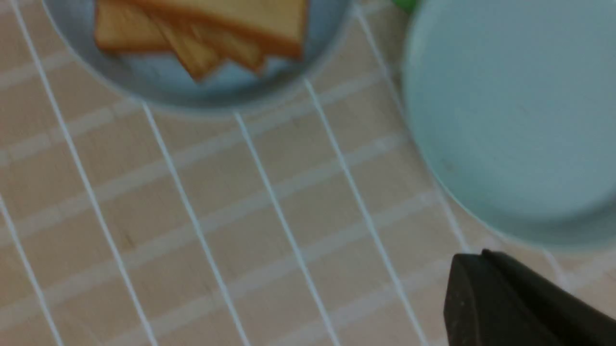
The 3D distance between the point at (285, 118) and the point at (524, 251) comes to 17.2 cm.
The distance between the camera and the point at (598, 174) comes out to 27.9 cm.
The point at (576, 263) and the point at (598, 174) are 5.9 cm apart.
The depth of the point at (285, 118) is 27.5 cm.
Looking through the camera, the point at (111, 228) is about 26.0 cm away.
